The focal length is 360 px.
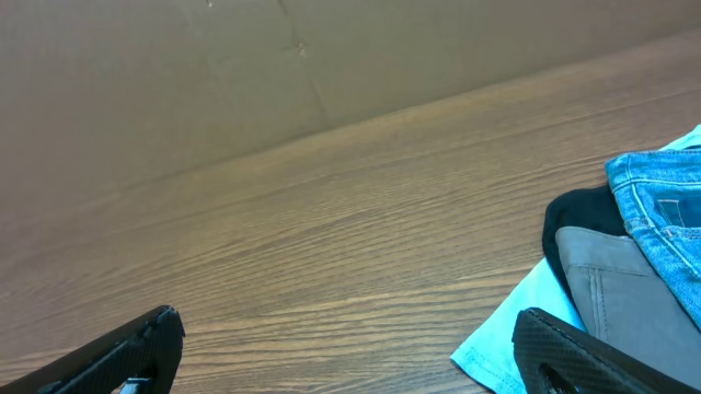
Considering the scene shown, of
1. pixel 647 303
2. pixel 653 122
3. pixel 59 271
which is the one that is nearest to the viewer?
pixel 647 303

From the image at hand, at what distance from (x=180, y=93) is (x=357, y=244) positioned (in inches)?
17.14

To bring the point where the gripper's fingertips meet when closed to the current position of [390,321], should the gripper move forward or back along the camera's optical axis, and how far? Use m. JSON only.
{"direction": "forward", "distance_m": 0.184}

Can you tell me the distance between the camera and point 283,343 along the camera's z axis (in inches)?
11.58

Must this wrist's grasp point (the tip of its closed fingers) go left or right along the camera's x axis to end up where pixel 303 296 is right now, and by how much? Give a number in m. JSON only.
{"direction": "left", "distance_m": 0.040}

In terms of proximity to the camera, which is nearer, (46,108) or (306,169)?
(306,169)

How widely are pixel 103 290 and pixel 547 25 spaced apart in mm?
715

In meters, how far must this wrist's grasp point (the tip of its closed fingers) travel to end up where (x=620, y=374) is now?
0.058

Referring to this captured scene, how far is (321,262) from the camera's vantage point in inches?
14.12

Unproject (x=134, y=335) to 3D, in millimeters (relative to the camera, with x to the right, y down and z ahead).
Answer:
(-45, 30, 74)

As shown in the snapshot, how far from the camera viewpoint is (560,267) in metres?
0.260

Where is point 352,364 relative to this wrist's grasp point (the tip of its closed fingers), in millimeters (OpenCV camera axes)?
(4, 90, 165)

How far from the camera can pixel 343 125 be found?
0.624 metres

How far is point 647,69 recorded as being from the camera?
45.9 centimetres

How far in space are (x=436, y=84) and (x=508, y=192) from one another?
29.2 centimetres

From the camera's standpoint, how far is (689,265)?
8.59 inches

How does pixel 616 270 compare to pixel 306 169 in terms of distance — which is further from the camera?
pixel 306 169

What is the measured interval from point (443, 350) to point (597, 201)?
0.582ft

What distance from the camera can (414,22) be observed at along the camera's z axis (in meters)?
0.530

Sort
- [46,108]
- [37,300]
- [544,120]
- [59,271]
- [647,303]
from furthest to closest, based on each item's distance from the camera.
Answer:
[46,108] > [59,271] > [37,300] > [544,120] > [647,303]

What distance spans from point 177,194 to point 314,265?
36.3cm

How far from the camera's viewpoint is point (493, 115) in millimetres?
488

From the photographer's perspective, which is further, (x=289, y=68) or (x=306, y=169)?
(x=289, y=68)

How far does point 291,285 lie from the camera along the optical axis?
0.345 m

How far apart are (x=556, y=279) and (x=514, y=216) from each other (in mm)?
80

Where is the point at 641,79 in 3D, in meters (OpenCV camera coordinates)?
(0.371, -0.147, 0.444)

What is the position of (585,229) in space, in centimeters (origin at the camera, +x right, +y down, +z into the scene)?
(17.6, 2.5, 26.0)
